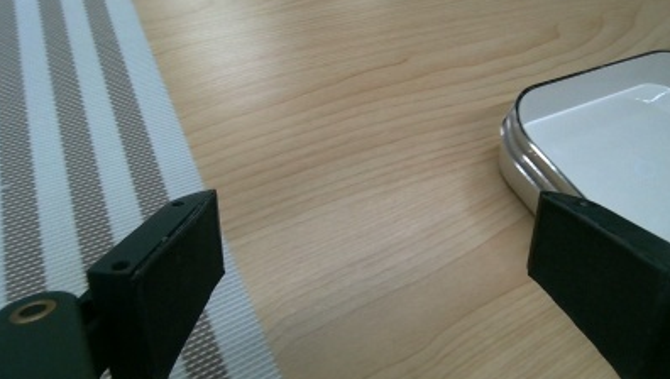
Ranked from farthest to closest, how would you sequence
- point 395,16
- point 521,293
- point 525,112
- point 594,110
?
point 395,16, point 594,110, point 525,112, point 521,293

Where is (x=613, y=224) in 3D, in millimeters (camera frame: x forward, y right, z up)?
(71, 56, -7)

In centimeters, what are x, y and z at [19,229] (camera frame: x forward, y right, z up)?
(13.8, -11.7, -1.5)

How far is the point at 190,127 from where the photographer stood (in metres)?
0.175

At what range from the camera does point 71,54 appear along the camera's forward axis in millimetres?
194

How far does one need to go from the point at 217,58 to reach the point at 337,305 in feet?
0.496

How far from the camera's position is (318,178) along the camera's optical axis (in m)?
0.166

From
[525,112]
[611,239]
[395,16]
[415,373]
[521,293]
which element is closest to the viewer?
[611,239]

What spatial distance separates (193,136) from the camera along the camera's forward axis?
0.172 metres

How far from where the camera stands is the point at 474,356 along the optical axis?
129mm

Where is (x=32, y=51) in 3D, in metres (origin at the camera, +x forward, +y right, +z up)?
(0.192, -0.156, 0.071)

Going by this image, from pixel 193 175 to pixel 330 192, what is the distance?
6.0cm

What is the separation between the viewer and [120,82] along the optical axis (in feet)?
0.614

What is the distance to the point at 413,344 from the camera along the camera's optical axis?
0.130 metres

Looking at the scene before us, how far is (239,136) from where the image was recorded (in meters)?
0.175

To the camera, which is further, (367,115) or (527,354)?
(367,115)

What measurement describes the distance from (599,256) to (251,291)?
0.107m

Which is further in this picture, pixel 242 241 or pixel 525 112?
pixel 525 112

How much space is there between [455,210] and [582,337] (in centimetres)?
6.7

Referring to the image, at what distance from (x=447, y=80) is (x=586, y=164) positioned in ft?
0.285

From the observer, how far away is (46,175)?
6.00 inches

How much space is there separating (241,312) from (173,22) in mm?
180

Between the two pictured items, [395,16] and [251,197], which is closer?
[251,197]
